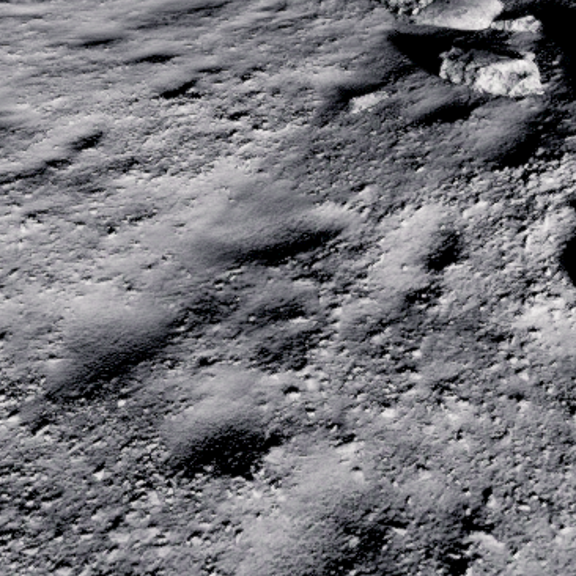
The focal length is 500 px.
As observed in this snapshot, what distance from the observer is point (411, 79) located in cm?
603

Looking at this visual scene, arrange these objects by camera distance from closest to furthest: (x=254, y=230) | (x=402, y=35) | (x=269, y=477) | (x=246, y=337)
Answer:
1. (x=269, y=477)
2. (x=246, y=337)
3. (x=254, y=230)
4. (x=402, y=35)

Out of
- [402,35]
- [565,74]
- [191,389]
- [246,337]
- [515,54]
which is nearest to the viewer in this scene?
[191,389]

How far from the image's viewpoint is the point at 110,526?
3.04 metres

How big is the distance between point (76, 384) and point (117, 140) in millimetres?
3127

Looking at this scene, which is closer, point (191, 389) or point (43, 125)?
point (191, 389)

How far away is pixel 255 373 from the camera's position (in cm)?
369

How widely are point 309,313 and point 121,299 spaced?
1.59 meters

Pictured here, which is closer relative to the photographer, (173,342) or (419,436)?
(419,436)

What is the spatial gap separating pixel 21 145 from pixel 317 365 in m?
4.40

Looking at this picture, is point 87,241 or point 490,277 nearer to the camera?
point 490,277

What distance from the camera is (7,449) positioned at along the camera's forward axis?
3463 mm

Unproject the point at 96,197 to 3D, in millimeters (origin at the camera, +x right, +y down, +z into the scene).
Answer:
(-1919, -920, 5217)

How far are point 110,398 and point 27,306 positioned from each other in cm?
125

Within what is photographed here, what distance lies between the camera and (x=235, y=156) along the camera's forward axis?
218 inches

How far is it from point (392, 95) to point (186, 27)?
3.80 meters

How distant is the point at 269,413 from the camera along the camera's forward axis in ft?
11.3

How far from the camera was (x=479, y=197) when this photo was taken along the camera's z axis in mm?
4389

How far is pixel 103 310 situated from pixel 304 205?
202 centimetres

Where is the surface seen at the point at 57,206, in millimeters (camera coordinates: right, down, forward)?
(-2260, -805, 5115)

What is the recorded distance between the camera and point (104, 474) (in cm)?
327

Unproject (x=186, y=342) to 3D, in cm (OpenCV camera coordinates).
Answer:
(-77, 42, 395)

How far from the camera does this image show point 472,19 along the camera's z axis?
257 inches
